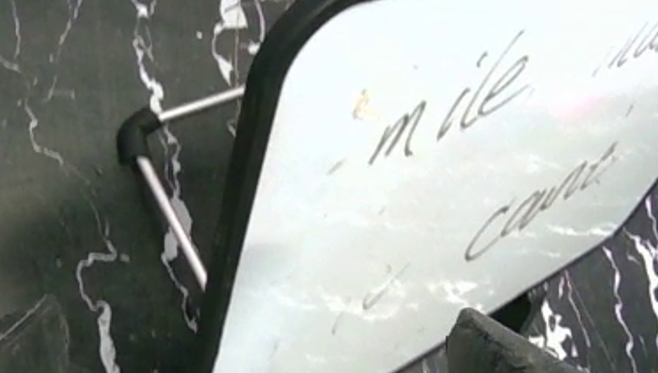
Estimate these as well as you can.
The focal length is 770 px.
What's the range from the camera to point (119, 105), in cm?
32.3 cm
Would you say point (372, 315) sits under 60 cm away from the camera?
yes
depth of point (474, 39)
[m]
0.183 m
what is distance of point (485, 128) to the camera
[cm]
22.1 cm
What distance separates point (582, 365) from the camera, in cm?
44.4 cm
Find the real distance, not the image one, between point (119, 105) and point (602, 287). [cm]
30.5 cm
